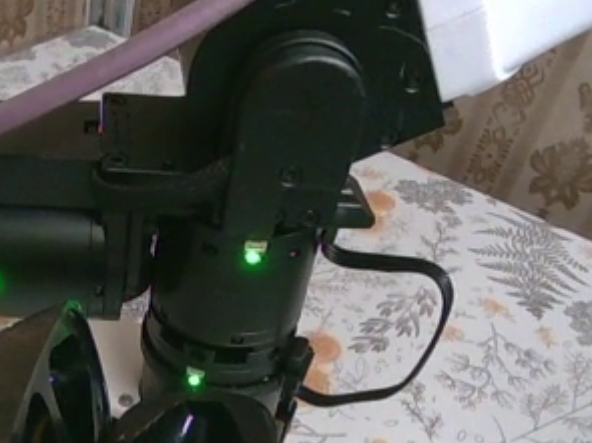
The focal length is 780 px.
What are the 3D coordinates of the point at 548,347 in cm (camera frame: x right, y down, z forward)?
(18.2, 9.3, 59.1)

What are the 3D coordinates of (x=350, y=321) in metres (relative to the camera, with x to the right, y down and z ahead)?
(0.038, 0.072, 0.562)

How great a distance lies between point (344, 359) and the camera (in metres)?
0.524

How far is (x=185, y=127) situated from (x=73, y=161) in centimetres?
4.1

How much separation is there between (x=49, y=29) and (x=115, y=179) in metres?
0.727

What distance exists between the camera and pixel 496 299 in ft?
2.059

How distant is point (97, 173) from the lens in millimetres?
230

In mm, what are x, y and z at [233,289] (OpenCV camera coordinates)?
(-20, 22, 255)

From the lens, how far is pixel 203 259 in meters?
0.251

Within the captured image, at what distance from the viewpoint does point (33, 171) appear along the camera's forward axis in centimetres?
23.0

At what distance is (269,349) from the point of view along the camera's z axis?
27.6 cm

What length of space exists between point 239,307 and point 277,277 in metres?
0.016

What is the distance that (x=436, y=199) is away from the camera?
2.424ft

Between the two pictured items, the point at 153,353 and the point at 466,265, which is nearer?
the point at 153,353

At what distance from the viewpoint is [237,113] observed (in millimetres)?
208

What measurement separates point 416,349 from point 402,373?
0.103ft

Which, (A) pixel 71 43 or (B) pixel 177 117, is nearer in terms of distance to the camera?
(B) pixel 177 117

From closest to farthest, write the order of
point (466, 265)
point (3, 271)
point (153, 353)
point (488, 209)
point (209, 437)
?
point (209, 437) → point (3, 271) → point (153, 353) → point (466, 265) → point (488, 209)

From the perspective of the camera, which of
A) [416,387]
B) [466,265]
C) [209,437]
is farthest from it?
[466,265]

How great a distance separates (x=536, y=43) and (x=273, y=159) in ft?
0.256

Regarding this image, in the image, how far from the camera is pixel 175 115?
26.0cm

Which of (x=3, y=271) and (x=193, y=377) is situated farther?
(x=193, y=377)

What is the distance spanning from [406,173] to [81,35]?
0.387 metres
